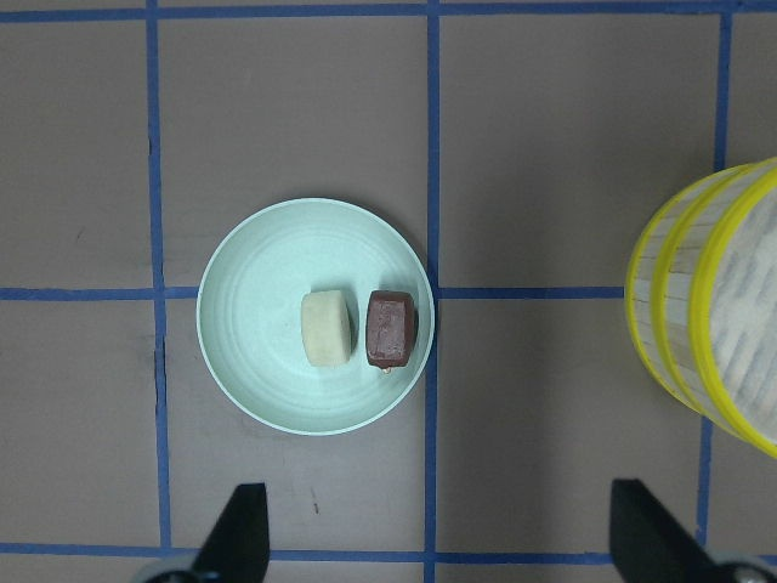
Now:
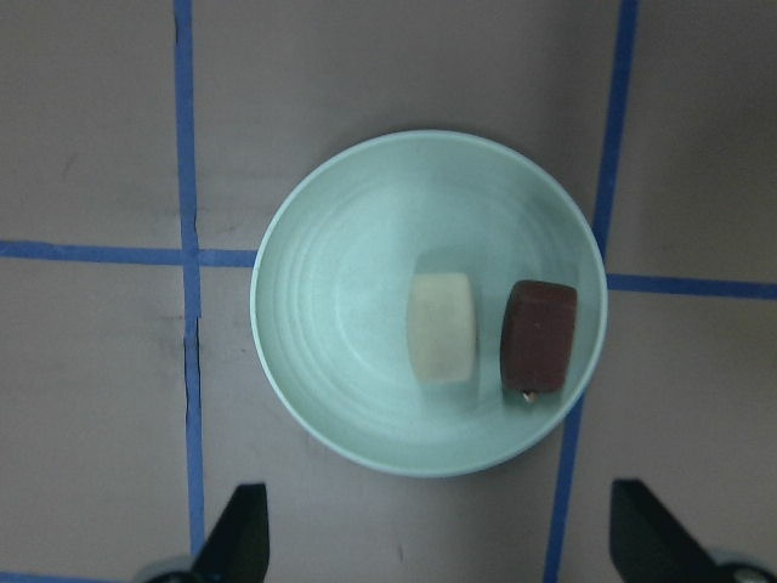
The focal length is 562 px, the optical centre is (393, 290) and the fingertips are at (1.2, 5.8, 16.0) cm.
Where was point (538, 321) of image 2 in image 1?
[385, 317]
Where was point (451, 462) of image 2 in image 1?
[343, 424]
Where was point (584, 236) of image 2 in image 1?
[414, 260]
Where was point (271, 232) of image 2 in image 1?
[208, 271]
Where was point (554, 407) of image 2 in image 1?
[409, 378]
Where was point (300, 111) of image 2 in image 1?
[229, 191]
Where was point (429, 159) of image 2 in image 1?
[312, 217]
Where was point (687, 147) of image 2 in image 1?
[483, 200]
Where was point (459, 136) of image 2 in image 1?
[328, 200]
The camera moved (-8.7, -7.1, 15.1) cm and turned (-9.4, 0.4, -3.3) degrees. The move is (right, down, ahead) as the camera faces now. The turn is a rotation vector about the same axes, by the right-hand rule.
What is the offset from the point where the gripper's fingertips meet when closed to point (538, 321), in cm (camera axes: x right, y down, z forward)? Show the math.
In image 1: (385, 317)
Lens distortion: small
With the camera's turn undone = (385, 317) rotated by (9.4, -0.4, 3.3) degrees = (382, 224)
Shift in x = 382 − 538 = -156 px
Pixels from centre = 382 − 393 = -11 px
Depth = (focal length × move right − pixels from centre × move ahead) ÷ shift = (562 × (-8.7) − (-11) × 15.1) ÷ (-156) = (-4889.4 − (-166.1)) ÷ (-156) = -4723.3 ÷ (-156) = 30.3 cm
Right of the camera = (x − centre x) × depth ÷ focal length = (538 − 393) × 30.3 ÷ 562 = 7.8 cm
Down from the camera = (y − centre y) × depth ÷ focal length = (321 − 290) × 30.3 ÷ 562 = 1.7 cm
Offset = (right, down, depth) − fingertips = (7.8, 1.7, 30.3) − (1.2, 5.8, 16.0) = (6.6, -4.1, 14.3) cm
Would closing now pinch that exact spot? no
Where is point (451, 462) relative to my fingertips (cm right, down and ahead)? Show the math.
In image 1: (343, 424)
Lens distortion: small
With the camera's turn undone = (343, 424) rotated by (9.4, -0.4, 3.3) degrees = (335, 326)
Shift in y = 326 − 462 = -136 px
Pixels from centre = 326 − 290 = 36 px
Depth = (focal length × move down − pixels from centre × move ahead) ÷ shift = (562 × (-7.1) − 36 × 15.1) ÷ (-136) = (-3990.2 − 543.6) ÷ (-136) = -4533.8 ÷ (-136) = 33.3 cm
Right of the camera = (x − centre x) × depth ÷ focal length = (451 − 393) × 33.3 ÷ 562 = 3.4 cm
Down from the camera = (y − centre y) × depth ÷ focal length = (462 − 290) × 33.3 ÷ 562 = 10.2 cm
Offset = (right, down, depth) − fingertips = (3.4, 10.2, 33.3) − (1.2, 5.8, 16.0) = (2.2, 4.4, 17.3) cm
Would closing now pinch that exact spot? no
